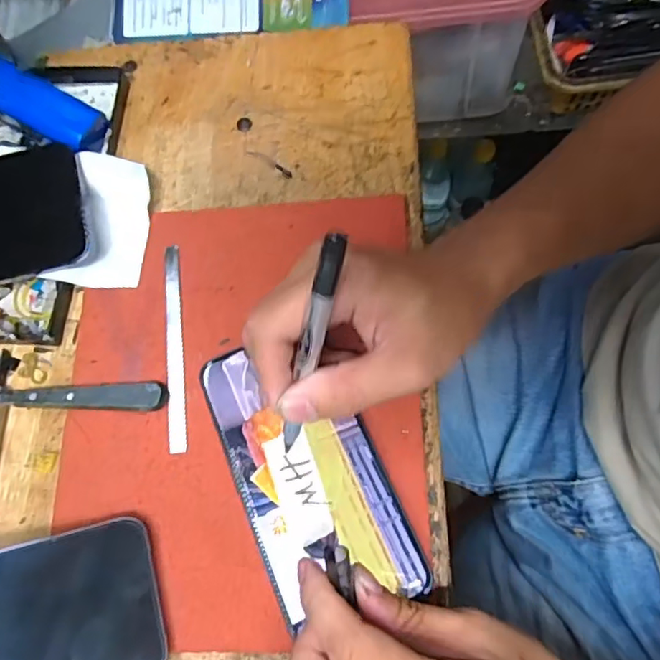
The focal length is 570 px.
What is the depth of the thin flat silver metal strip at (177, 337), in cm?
34.0
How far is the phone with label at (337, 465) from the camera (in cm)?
30.3
